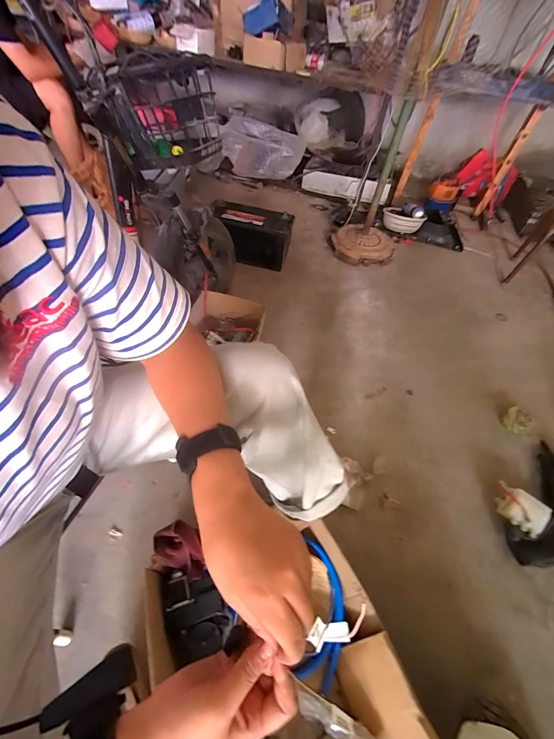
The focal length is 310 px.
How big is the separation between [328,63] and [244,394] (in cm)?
253.0

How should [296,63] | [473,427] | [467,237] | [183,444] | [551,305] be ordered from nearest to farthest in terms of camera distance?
[183,444] < [473,427] < [551,305] < [296,63] < [467,237]

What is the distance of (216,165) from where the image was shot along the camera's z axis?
5.984 feet

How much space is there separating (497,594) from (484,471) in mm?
325

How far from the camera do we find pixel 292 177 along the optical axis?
204.7cm

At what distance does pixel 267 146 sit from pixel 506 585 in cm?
226.0

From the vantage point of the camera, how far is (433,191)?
193.4 centimetres

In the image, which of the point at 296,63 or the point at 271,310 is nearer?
the point at 271,310

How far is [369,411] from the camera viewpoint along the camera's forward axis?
1072mm

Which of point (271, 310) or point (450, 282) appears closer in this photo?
point (271, 310)

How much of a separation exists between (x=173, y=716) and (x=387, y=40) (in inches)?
109.95

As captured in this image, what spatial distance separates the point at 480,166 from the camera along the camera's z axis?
7.022 feet

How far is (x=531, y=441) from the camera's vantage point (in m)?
1.055

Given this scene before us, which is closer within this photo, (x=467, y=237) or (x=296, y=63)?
(x=296, y=63)

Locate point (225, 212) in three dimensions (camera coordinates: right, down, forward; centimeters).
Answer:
(-23.3, -70.8, 138.6)

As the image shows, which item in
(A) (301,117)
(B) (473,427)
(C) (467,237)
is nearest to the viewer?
(B) (473,427)

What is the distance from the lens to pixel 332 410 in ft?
3.555

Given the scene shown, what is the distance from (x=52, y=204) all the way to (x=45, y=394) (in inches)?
5.12

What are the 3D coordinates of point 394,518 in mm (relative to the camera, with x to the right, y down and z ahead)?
(334, 422, 871)

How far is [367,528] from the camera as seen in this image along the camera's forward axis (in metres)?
0.846

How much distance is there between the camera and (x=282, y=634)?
21.6 cm

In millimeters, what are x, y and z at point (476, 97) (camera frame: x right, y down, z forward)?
(1149, -1573, 1771)

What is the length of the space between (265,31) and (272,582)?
2.376 meters
